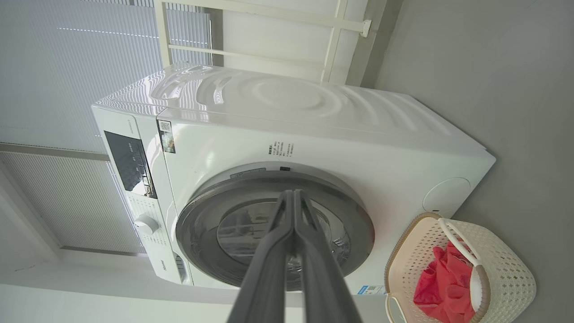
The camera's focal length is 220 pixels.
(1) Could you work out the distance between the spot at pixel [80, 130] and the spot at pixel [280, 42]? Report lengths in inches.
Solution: Roughly 32 in in a straight line.
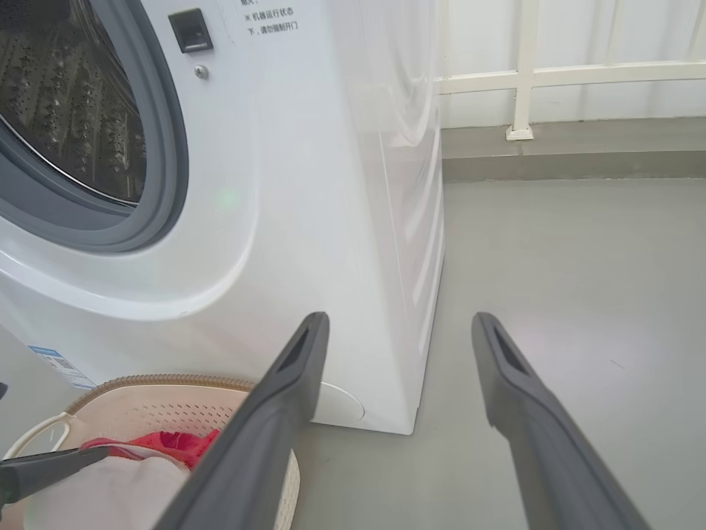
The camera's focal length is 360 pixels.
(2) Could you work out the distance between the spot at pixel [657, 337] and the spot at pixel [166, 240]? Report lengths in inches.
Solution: Roughly 27 in in a straight line.
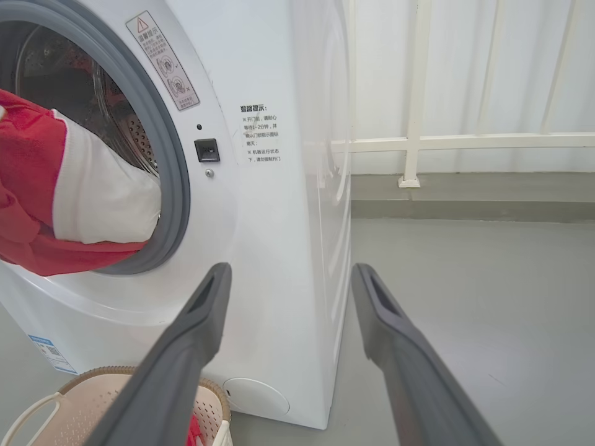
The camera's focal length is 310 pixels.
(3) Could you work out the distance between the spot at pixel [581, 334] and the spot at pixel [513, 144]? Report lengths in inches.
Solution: Roughly 27 in in a straight line.
